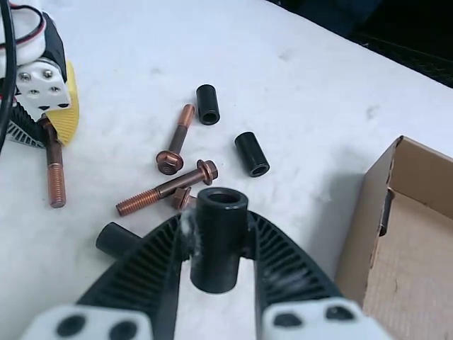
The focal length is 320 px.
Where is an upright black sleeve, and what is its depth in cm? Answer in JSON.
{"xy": [216, 244], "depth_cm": 12.1}
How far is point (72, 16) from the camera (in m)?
0.344
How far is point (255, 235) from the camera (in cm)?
11.7
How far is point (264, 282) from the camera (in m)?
0.091
